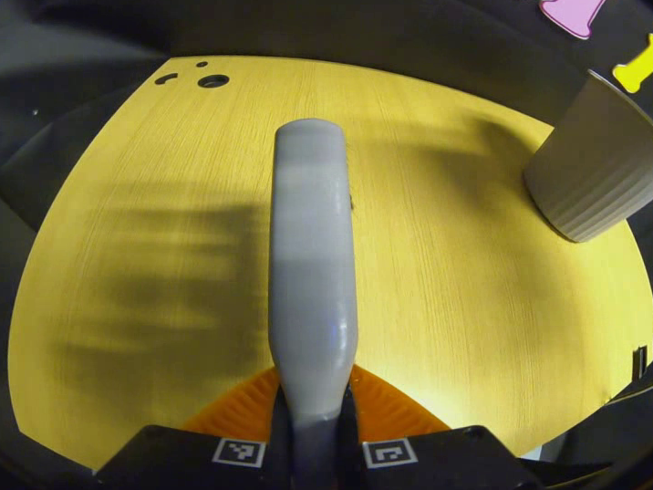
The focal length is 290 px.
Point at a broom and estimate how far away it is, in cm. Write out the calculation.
Pixel: (312, 257)
Edge pixels: (269, 338), (357, 338)
Span in pixels = 357 - 269 = 88 px
Real span ≈ 3.1 cm
Distance = focal length · real span / span in pixels = 290 · 3.1 / 88 = 10.2 cm
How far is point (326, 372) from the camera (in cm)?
9.2
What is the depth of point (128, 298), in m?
0.175
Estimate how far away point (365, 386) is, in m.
0.110
